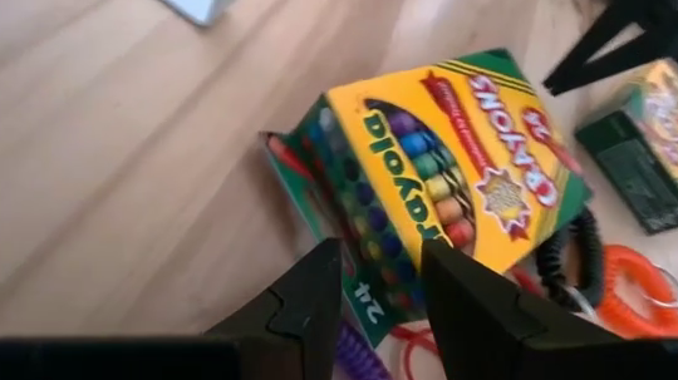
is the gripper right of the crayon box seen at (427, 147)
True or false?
False
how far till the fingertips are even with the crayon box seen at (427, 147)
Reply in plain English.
Projected onto the approach axis, the distance from the fingertips to the crayon box seen at (427, 147) comes to 2.3 cm.
